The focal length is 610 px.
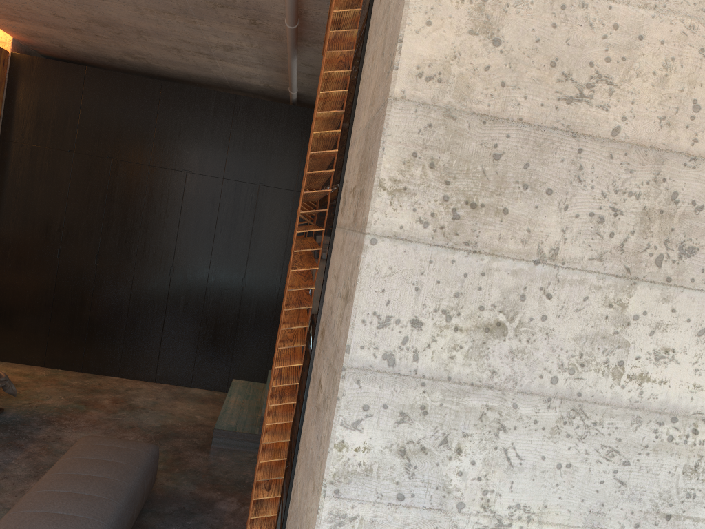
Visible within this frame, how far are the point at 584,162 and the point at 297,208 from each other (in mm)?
5426

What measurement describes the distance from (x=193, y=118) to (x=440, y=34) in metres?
5.59

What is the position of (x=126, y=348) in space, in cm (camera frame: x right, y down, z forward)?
(-230, 85, 620)

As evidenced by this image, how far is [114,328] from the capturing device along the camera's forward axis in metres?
6.17

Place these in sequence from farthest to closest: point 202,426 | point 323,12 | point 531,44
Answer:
point 202,426
point 323,12
point 531,44

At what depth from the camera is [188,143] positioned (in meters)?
6.10

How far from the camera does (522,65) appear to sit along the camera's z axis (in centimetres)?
90

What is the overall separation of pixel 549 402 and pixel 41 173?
20.2 ft

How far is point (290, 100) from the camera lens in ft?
20.7

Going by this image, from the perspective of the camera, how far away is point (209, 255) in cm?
621

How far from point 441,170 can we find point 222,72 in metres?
5.44

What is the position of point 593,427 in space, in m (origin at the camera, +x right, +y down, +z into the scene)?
(0.38, 0.25, 0.95)

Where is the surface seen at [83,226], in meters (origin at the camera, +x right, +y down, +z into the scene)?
(-2.67, -0.37, 6.07)

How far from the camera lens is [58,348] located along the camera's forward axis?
20.1ft

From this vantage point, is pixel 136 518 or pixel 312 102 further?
pixel 312 102

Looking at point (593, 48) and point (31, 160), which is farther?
point (31, 160)

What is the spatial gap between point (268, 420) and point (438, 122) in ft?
3.33

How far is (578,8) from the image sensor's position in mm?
899

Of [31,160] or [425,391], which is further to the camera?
[31,160]

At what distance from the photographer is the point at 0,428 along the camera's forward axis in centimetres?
452

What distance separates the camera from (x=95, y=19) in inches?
187

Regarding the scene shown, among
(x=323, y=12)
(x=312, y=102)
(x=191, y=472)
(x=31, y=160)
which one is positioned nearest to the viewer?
(x=323, y=12)

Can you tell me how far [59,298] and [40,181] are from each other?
1168mm
